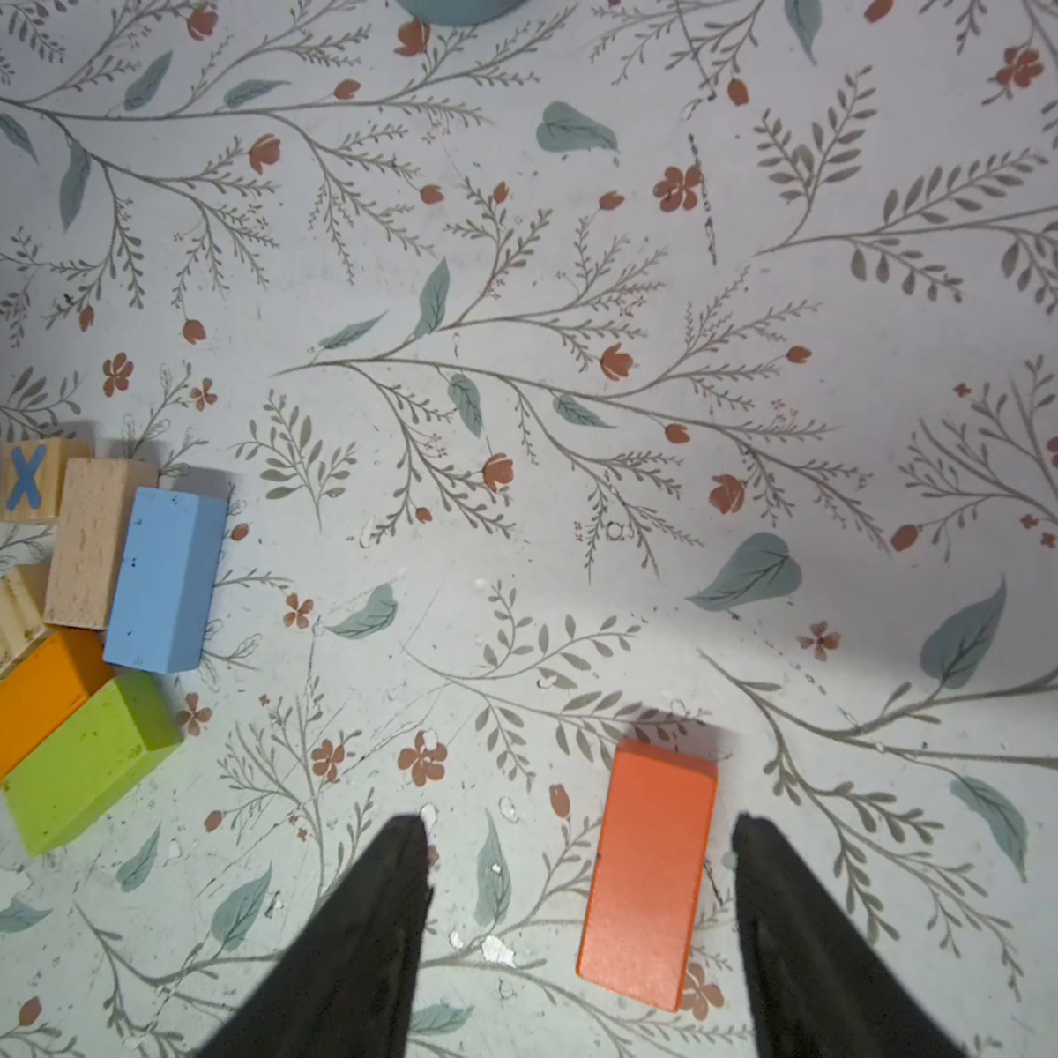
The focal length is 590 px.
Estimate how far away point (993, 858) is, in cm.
16.2
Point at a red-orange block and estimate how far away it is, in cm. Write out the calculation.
Pixel: (646, 880)
Opposite edges: (594, 865), (700, 884)
Size in pixels = √((700 − 594)² + (884 − 865)²) = 108 px
Actual size ≈ 2.9 cm
Distance = focal length × actual size ÷ size in pixels = 590 × 2.9 ÷ 108 = 15.8 cm
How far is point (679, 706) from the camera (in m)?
0.18
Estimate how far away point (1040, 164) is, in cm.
18.0
